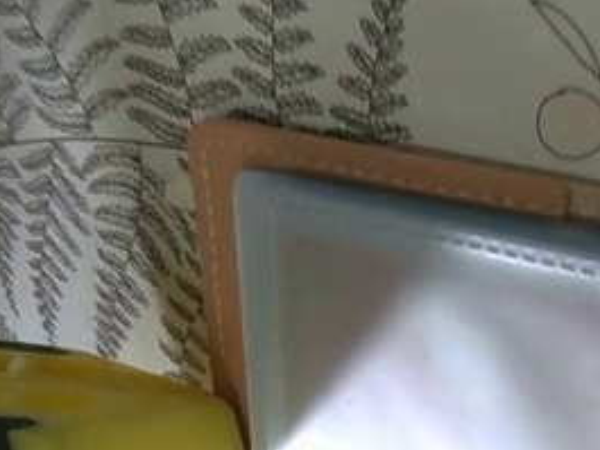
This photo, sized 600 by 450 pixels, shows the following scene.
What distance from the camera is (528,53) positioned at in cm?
9.9

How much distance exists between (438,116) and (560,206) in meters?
0.02

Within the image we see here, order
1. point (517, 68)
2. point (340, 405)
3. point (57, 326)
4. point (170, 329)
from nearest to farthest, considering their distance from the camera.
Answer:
1. point (517, 68)
2. point (340, 405)
3. point (170, 329)
4. point (57, 326)

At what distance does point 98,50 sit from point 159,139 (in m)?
0.02

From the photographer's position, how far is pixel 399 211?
0.350ft

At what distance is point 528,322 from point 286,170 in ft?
0.14

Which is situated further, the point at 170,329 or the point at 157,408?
the point at 170,329

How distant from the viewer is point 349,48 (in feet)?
0.38

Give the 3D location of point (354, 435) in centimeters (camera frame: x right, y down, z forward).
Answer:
(0.7, 2.9, 11.9)

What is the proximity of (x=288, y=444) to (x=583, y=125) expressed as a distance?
0.07 m

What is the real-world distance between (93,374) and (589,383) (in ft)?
0.28

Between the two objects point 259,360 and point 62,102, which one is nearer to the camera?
point 259,360

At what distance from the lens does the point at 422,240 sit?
10.4 cm

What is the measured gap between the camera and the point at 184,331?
0.506ft

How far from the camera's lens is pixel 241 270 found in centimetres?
12.9

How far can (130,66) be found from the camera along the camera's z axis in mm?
144

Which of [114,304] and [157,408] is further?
[114,304]

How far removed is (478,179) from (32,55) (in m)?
0.09

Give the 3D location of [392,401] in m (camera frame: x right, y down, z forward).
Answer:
(0.012, 0.023, 0.112)

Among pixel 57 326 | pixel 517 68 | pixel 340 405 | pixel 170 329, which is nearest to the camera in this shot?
pixel 517 68

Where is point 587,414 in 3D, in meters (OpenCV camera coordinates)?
(0.031, 0.020, 0.092)

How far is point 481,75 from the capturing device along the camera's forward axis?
0.339 feet

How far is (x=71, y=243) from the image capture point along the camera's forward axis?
0.17m
